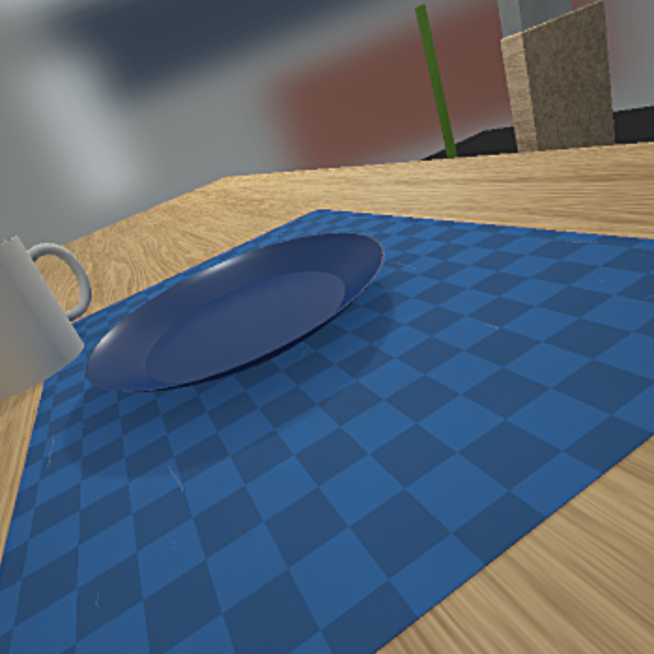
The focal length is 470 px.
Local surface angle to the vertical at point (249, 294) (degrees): 89
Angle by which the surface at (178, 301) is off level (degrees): 31
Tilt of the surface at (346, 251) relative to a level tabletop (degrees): 31
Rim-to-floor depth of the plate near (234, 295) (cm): 1.9
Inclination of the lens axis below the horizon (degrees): 25
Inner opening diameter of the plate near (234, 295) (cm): 20.9
